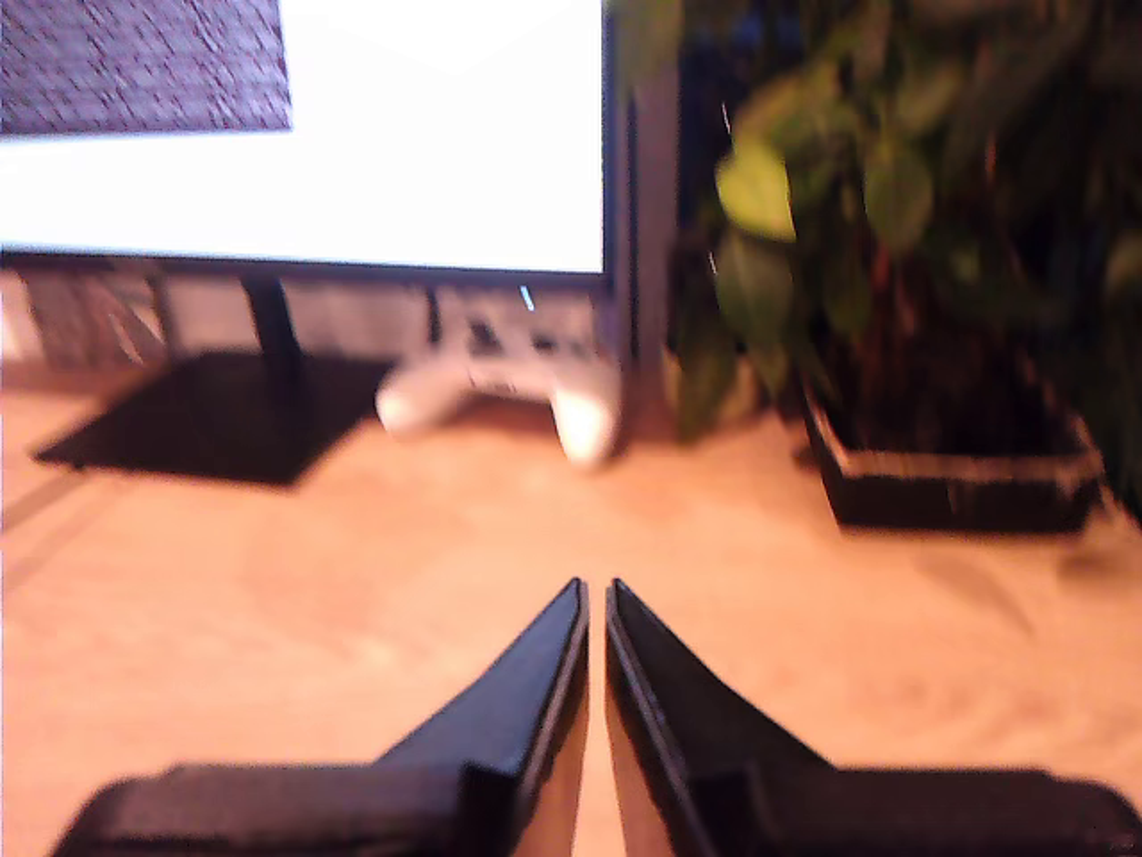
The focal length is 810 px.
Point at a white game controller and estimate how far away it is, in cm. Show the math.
Location: (496, 349)
Opposite edges: (429, 355), (619, 388)
Size in the image = sqrt((619 - 429)^2 + (388 - 355)^2) = 193 px
Real size: about 12.5 cm
Distance from the camera = focal length * real size / size in the image = 810 * 12.5 / 193 = 52.5 cm
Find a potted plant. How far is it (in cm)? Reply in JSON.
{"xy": [930, 222], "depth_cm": 37.6}
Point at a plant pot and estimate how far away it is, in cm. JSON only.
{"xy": [878, 490], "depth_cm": 38.2}
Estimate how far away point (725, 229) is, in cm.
40.5
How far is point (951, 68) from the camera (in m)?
0.334
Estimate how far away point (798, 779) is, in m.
0.056
